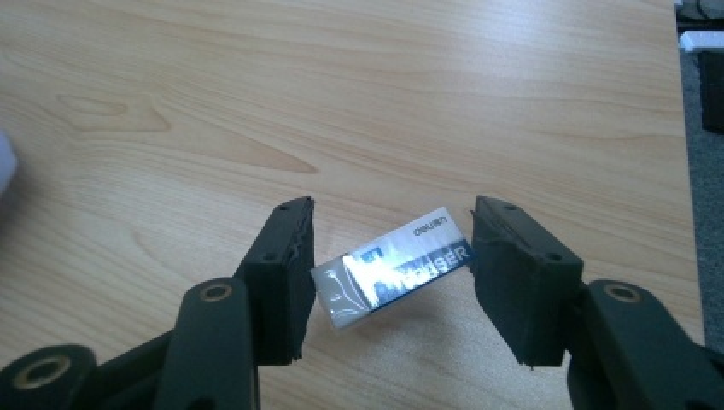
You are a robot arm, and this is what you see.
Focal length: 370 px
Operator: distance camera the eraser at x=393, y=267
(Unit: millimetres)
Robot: 92mm
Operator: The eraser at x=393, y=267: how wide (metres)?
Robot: 0.015m
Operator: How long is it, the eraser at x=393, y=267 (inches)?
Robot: 1.6in
